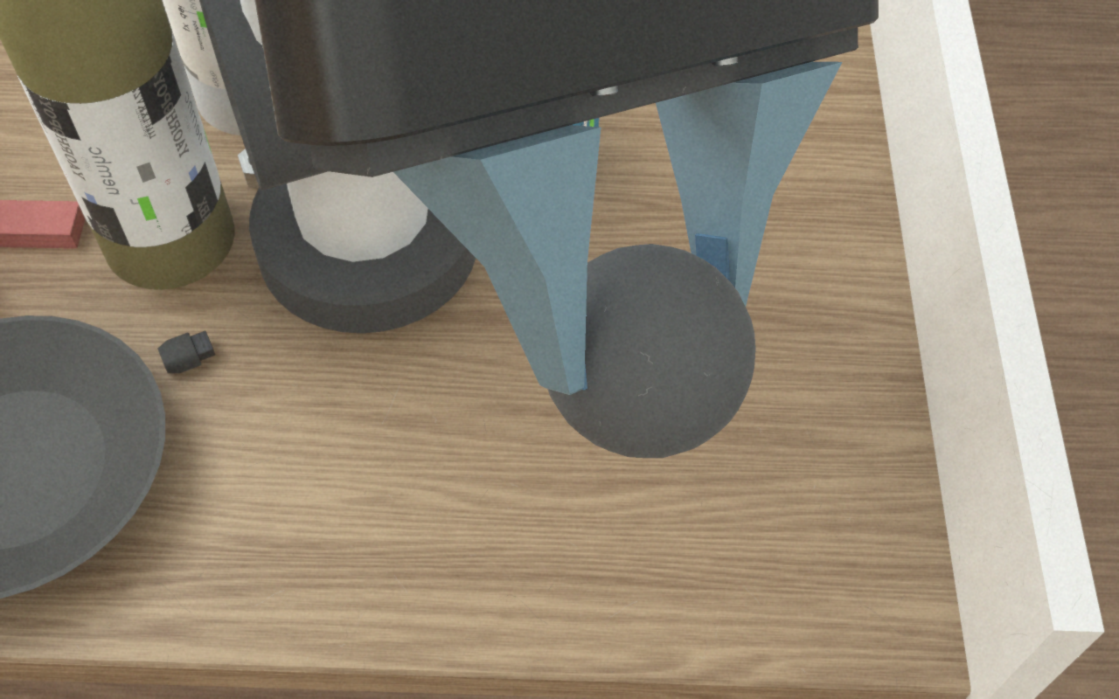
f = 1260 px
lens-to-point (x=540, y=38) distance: 21 centimeters
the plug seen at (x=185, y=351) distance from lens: 68 centimeters
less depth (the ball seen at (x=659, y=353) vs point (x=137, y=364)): The ball seen at (x=659, y=353)
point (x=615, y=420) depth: 24 centimeters
